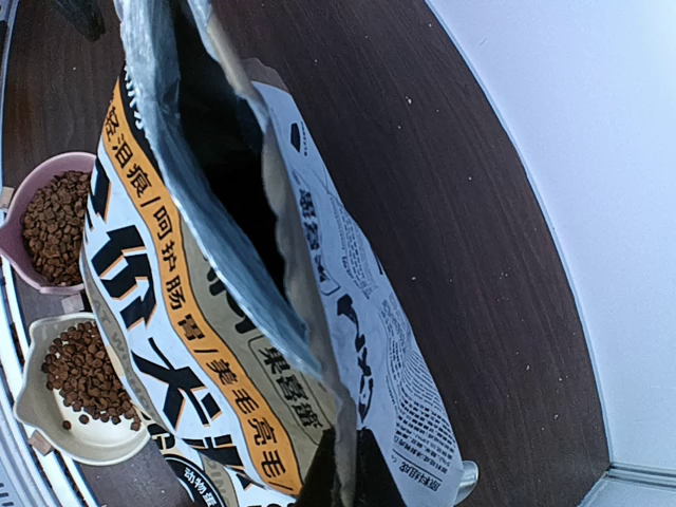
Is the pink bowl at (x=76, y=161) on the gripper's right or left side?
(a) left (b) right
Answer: a
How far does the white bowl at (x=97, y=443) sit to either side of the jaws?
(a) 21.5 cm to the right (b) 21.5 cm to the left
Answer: b
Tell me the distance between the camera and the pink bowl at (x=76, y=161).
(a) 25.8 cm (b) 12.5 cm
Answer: a
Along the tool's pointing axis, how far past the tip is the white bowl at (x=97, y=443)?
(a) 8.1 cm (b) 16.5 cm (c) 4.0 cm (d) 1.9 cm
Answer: a
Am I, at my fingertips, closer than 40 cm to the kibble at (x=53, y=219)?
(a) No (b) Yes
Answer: b
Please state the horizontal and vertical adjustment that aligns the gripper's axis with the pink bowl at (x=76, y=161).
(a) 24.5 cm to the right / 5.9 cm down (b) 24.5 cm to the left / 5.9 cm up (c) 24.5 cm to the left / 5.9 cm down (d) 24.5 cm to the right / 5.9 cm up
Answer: b
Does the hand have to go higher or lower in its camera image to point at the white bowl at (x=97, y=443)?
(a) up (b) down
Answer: b
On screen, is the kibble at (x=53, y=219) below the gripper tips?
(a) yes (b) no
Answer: b
